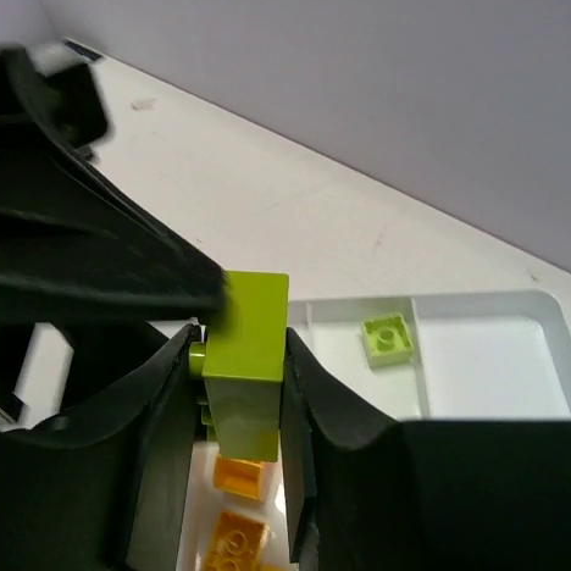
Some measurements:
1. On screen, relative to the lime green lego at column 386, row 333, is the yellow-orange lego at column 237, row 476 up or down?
down
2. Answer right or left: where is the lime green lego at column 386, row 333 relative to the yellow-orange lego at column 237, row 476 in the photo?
right
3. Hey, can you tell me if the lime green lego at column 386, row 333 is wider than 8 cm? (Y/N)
N
